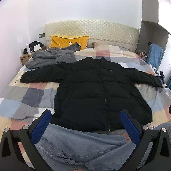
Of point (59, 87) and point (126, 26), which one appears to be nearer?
point (59, 87)

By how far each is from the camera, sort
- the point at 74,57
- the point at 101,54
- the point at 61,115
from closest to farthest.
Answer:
the point at 61,115, the point at 74,57, the point at 101,54

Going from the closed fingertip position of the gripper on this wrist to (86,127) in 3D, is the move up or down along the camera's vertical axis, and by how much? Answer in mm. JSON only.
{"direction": "down", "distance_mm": 134}

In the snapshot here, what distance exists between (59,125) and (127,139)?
32.9 centimetres

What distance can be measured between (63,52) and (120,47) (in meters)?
0.887

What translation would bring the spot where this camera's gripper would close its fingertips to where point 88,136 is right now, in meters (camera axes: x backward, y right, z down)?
(-0.142, 0.011, 0.163)

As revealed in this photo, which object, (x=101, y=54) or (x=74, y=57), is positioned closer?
(x=74, y=57)

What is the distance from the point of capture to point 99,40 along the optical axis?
48.57 inches

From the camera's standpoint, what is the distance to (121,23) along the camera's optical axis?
1.041 m

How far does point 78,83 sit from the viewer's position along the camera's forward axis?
545 mm

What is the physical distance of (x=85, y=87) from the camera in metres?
0.491

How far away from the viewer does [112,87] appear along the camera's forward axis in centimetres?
48.0

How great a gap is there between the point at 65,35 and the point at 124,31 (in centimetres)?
103.5

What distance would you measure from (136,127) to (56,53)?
1.022 meters

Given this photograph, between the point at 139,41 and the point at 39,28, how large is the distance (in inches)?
78.89

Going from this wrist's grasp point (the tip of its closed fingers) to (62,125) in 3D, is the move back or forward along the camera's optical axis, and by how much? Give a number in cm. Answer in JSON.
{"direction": "forward", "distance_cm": 16.9}

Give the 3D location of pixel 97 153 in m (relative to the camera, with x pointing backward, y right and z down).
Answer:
(-0.235, 0.047, 0.267)

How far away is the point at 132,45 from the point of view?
4.055ft

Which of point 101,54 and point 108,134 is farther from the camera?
point 101,54

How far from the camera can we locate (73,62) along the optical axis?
78.1 cm

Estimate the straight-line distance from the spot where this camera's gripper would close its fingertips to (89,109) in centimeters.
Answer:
23.8

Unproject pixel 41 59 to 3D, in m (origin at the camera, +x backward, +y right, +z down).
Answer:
(-0.781, -0.498, -0.288)

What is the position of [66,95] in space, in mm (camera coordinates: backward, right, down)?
(-455, -111, 58)

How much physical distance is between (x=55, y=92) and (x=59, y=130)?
301mm

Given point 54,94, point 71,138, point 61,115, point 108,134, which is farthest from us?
point 54,94

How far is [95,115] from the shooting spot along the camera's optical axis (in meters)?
0.334

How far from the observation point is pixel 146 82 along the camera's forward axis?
56.6 cm
